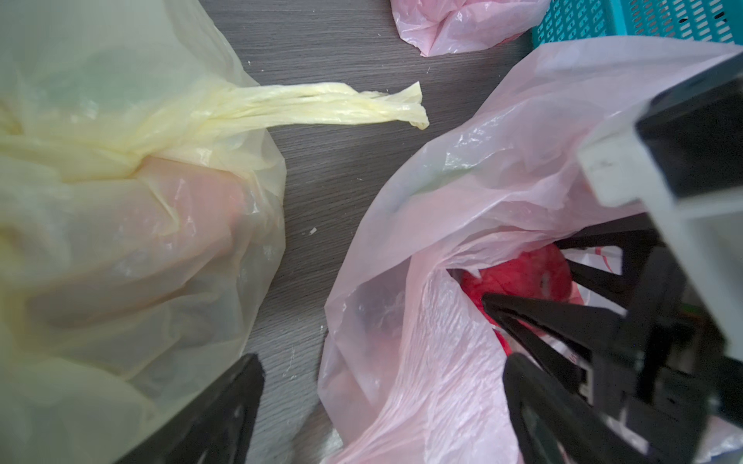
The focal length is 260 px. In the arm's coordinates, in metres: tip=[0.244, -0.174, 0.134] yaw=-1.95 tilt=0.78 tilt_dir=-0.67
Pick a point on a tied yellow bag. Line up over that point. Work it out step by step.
Tied yellow bag: pixel (143, 171)
Going straight down, the gripper lands at: (334, 335)
Gap right in the image ≈ -0.098 m
Gap up in the image ≈ 0.074 m
Image right, in the arm's axes = (cos(yaw), sin(yaw)) = (cos(-1.95), sin(-1.95)) = (-0.370, -0.929)
Image up, in the arm's axes = (-sin(yaw), cos(yaw)) = (0.929, -0.370)
Move = gap right × image right + gap up × image up = -0.098 × (-0.370, -0.929) + 0.074 × (0.929, -0.370) = (0.105, 0.064) m
Goal = tip + move = (0.244, -0.174) + (0.105, 0.064) = (0.349, -0.110) m
Distance to move = √(0.105² + 0.064²) = 0.123 m
Lined up before the move (within 0.02 m)? 0.123 ≥ 0.02, so no
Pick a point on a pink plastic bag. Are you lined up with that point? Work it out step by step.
Pink plastic bag: pixel (445, 26)
Going straight down, the gripper lands at: (334, 335)
Gap right in the image ≈ 0.094 m
Gap up in the image ≈ 0.277 m
Image right, in the arm's axes = (cos(yaw), sin(yaw)) = (cos(-1.95), sin(-1.95)) = (-0.370, -0.929)
Image up, in the arm's axes = (-sin(yaw), cos(yaw)) = (0.929, -0.370)
Move = gap right × image right + gap up × image up = 0.094 × (-0.370, -0.929) + 0.277 × (0.929, -0.370) = (0.223, -0.190) m
Goal = tip + move = (0.244, -0.174) + (0.223, -0.190) = (0.467, -0.364) m
Distance to move = √(0.223² + (-0.190)²) = 0.293 m
Lined up (within 0.02 m)? 0.293 ≥ 0.02, so no
